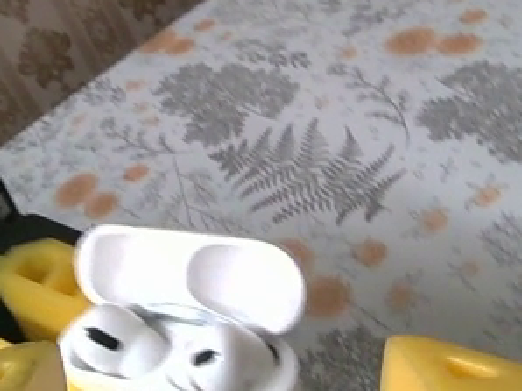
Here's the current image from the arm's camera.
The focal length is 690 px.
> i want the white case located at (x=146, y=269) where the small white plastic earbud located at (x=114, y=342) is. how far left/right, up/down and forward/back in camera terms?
0.2 in left, 0.5 in down, 0.5 in back
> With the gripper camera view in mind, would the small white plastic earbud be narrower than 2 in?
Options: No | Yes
Yes
